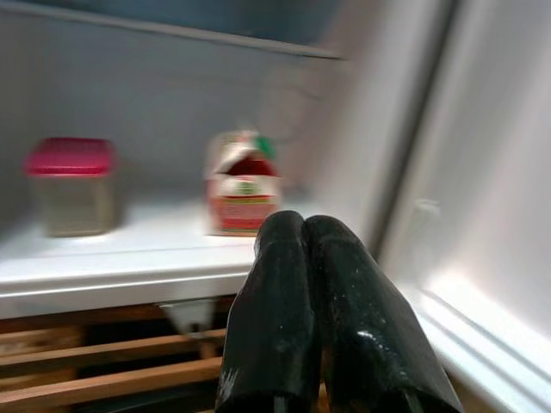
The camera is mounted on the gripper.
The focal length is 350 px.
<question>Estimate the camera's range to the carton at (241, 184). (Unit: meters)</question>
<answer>0.329 meters.</answer>
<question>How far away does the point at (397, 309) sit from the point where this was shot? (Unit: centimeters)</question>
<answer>6.1 centimeters.</answer>
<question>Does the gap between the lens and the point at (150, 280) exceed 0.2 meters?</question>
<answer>Yes.</answer>
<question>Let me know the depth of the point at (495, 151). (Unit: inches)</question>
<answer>9.2 inches.</answer>
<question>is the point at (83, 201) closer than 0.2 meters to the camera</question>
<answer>No.</answer>
